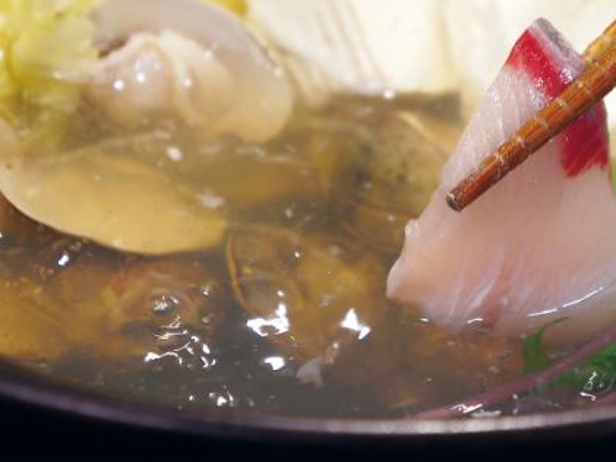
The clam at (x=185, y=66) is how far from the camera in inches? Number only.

12.6

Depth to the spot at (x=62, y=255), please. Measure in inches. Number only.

11.0

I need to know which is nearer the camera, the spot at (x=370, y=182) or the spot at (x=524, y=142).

spot at (x=524, y=142)

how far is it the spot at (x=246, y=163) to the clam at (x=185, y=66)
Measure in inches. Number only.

1.0

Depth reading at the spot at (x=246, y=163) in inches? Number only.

12.2

